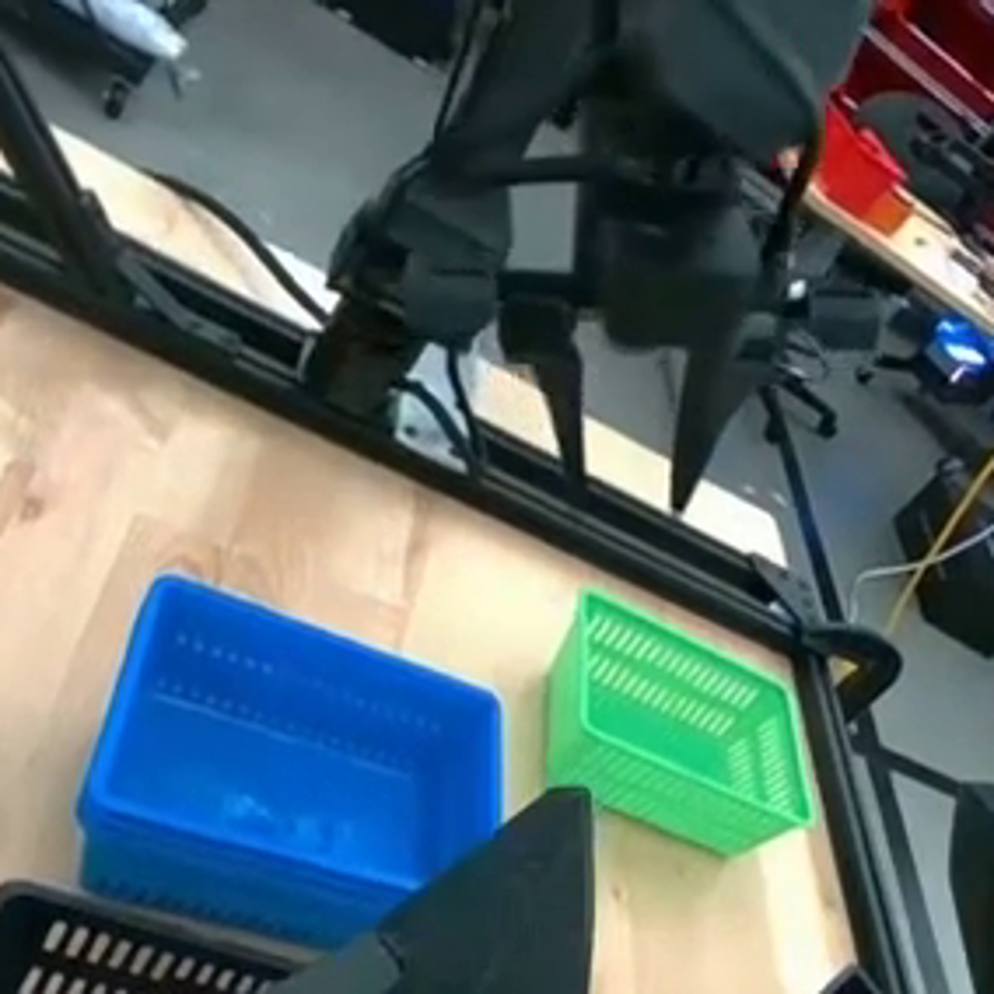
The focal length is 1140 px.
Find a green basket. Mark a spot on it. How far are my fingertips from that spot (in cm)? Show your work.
Where the fingertips would meet: at (758, 829), depth ≈ 10.9 cm
Green basket: at (722, 722), depth ≈ 67.6 cm
Forward = object depth - fingertip depth = 67.6 - 10.9 = 56.7 cm
Right of the fingertips ≈ 3.4 cm
Down from the fingertips ≈ 3.3 cm
Straight-line distance = √(forward² + right² + down²) = √(56.7² + 3.4² + 3.3²) = 56.9 cm
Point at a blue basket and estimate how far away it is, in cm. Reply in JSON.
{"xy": [295, 764], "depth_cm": 49.0}
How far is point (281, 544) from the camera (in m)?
0.583
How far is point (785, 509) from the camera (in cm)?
290.3
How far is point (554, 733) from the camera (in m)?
0.595
